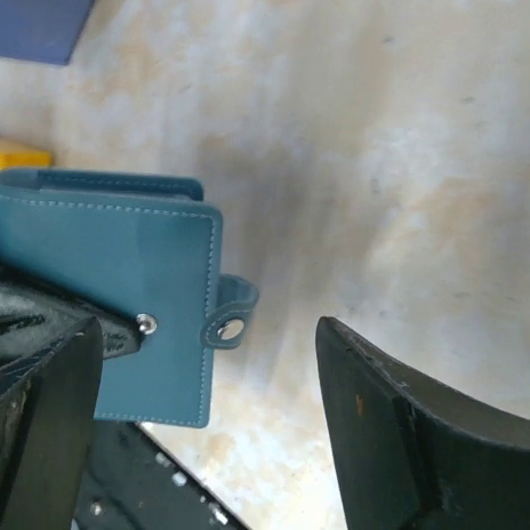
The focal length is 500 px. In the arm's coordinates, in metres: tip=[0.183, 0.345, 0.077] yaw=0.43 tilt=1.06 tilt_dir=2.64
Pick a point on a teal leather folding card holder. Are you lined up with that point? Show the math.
Teal leather folding card holder: pixel (110, 233)
Where the gripper would land, going straight down: (334, 301)
Gap right in the image ≈ -0.034 m
Gap up in the image ≈ 0.027 m
Image right, in the arm's axes = (cos(yaw), sin(yaw)) = (cos(0.43), sin(0.43)) = (0.909, 0.417)
Image up, in the arm's axes = (-sin(yaw), cos(yaw)) = (-0.417, 0.909)
Move = gap right × image right + gap up × image up = -0.034 × (0.909, 0.417) + 0.027 × (-0.417, 0.909) = (-0.042, 0.010) m
Target = tip + move = (0.183, 0.345) + (-0.042, 0.010) = (0.141, 0.355) m
Length of the move = √((-0.042)² + 0.010²) = 0.043 m
Lined up (within 0.02 m)? 0.043 ≥ 0.02, so no
